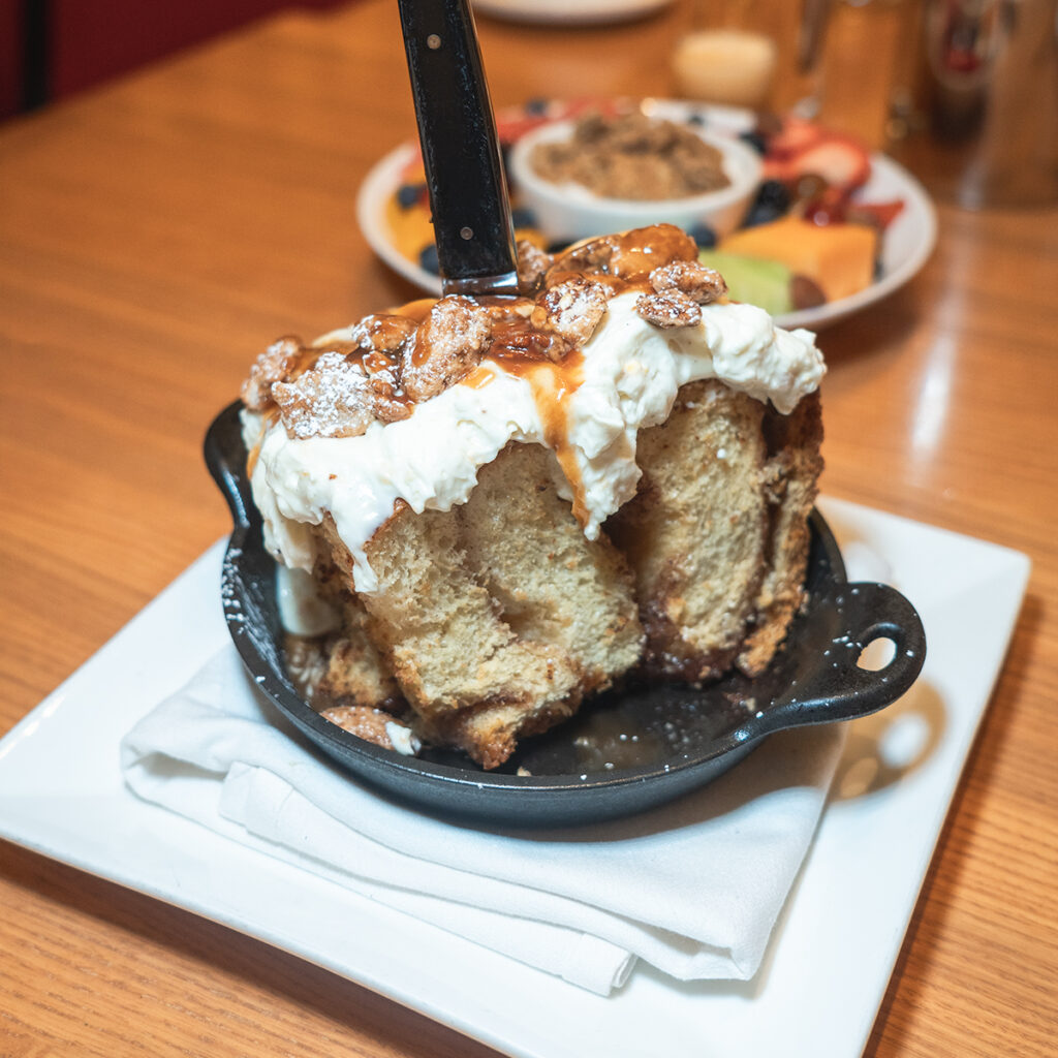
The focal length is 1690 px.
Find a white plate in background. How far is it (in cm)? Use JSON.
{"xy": [877, 188], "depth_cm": 75.8}
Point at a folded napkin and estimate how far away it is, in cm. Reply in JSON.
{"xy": [497, 874], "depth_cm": 47.3}
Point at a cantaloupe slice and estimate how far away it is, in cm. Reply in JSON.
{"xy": [812, 251], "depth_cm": 69.2}
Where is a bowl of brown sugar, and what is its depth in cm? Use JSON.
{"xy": [631, 174], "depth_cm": 74.4}
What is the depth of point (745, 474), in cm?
50.3
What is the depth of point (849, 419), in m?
0.65
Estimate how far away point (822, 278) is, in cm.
69.1
